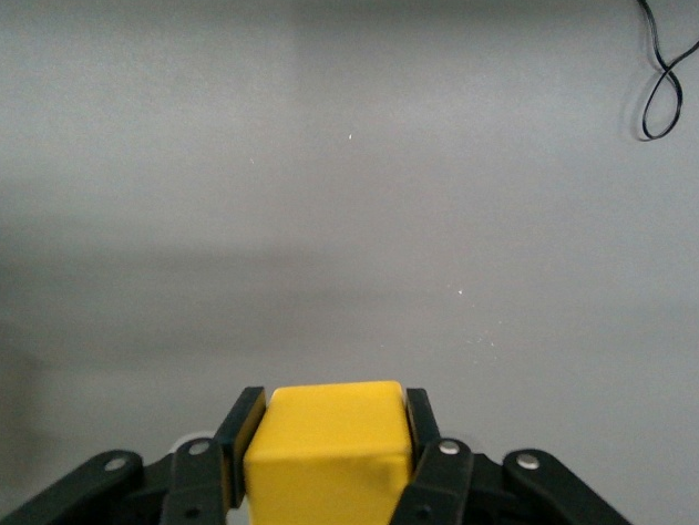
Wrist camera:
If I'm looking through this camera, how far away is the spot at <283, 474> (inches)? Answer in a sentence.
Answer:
Measured from the camera, the spot at <283, 474> is 4.7 in away.
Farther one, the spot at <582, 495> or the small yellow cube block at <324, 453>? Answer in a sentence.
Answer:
Of the spot at <582, 495> and the small yellow cube block at <324, 453>, the one with the larger depth is the small yellow cube block at <324, 453>.
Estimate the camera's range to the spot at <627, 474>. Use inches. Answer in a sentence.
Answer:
The spot at <627, 474> sits 23.9 in from the camera.
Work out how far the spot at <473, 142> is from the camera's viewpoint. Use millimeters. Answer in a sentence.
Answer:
The distance from the camera to the spot at <473, 142> is 494 mm.
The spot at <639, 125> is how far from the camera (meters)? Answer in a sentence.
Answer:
Along the camera's viewing axis, the spot at <639, 125> is 0.478 m out.
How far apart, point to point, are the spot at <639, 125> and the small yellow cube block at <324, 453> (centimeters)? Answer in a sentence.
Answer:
The Euclidean distance from the spot at <639, 125> to the small yellow cube block at <324, 453> measures 53.3 cm.
